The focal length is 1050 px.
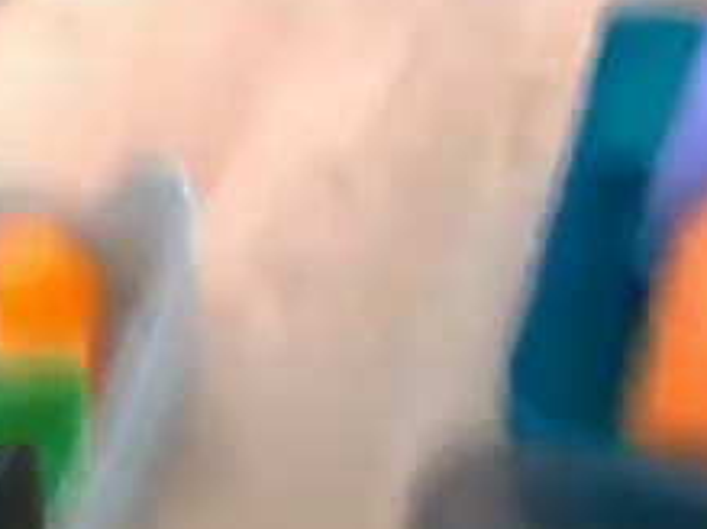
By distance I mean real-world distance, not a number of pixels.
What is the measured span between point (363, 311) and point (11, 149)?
0.532ft

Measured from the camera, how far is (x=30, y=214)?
32.5 cm

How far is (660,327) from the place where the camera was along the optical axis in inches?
11.32

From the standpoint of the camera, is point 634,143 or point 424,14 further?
point 424,14

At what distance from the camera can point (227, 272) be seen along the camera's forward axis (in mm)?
382

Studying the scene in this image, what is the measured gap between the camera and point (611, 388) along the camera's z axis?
292mm

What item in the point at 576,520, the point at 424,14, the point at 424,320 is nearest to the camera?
the point at 576,520

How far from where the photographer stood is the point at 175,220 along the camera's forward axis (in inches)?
11.57

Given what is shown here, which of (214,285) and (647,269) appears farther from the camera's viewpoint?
(214,285)

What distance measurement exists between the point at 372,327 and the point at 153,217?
0.10 meters

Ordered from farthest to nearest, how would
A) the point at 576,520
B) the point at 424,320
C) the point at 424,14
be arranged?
the point at 424,14 → the point at 424,320 → the point at 576,520

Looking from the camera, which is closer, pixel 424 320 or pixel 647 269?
pixel 647 269

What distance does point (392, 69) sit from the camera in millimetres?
454

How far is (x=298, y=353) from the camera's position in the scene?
1.179 ft

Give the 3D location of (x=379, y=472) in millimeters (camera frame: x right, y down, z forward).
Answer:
(8, 66, 331)

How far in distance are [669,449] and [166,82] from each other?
0.27m

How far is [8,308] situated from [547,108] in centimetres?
24.0

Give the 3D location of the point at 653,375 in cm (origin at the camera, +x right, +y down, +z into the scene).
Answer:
(7.8, 2.9, 27.8)

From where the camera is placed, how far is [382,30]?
0.47m

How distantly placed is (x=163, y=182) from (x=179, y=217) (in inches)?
0.52

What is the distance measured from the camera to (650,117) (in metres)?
0.35

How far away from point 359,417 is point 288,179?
11.2cm

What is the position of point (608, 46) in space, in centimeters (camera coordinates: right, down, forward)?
(8.6, -7.4, 36.3)
